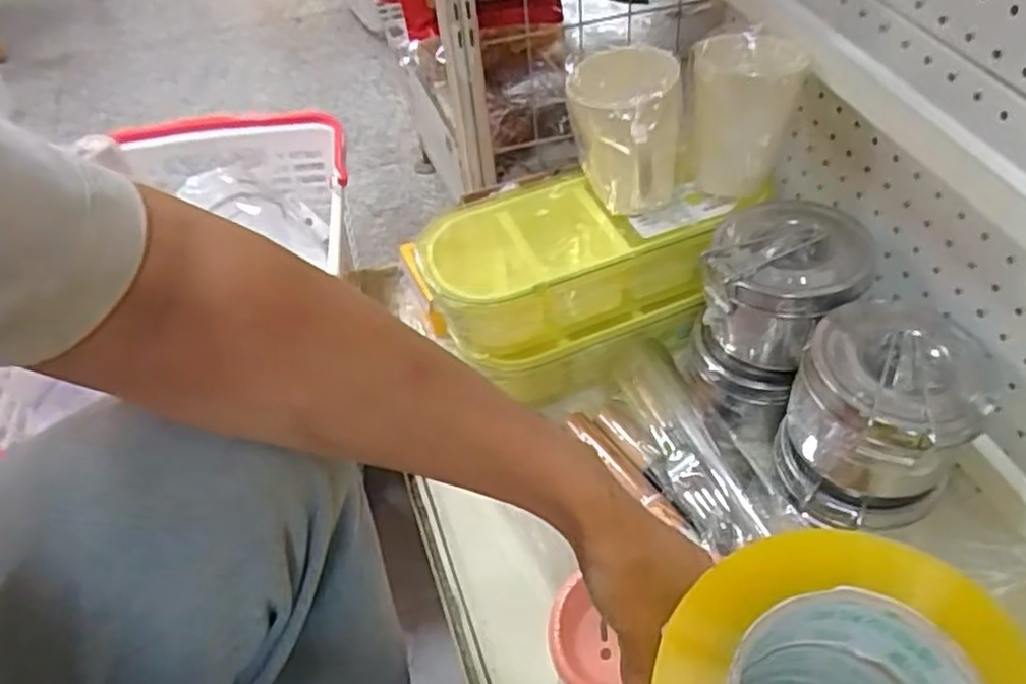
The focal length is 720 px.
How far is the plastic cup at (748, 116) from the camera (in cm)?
57.0
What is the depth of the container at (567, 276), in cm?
63.1
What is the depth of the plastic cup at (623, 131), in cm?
54.8
